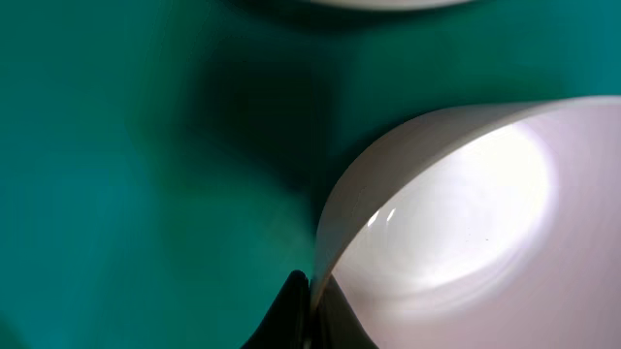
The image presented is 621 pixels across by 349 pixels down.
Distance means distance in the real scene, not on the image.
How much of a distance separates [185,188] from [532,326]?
0.483ft

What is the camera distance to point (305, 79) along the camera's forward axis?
10.3 cm

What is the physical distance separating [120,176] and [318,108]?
0.242 feet

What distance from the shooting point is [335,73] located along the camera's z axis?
0.102 meters

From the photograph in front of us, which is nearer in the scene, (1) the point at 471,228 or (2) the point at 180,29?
(2) the point at 180,29

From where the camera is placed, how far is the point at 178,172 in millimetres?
112

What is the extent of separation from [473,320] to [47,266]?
0.576 ft

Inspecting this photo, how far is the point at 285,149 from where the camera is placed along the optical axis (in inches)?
4.41

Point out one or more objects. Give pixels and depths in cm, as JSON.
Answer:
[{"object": "small white bowl", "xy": [466, 223], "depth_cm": 12.7}]

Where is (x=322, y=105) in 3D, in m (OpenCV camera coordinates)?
(0.004, -0.024, 0.106)

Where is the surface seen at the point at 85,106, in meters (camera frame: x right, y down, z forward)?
(-0.072, -0.022, 0.100)

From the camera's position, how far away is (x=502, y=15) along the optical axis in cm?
9.8

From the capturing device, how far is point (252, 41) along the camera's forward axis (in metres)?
0.097

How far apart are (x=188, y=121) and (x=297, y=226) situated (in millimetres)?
56

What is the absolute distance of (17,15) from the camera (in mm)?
89

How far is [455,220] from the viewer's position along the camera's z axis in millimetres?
126

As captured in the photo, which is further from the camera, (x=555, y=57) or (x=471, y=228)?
(x=471, y=228)
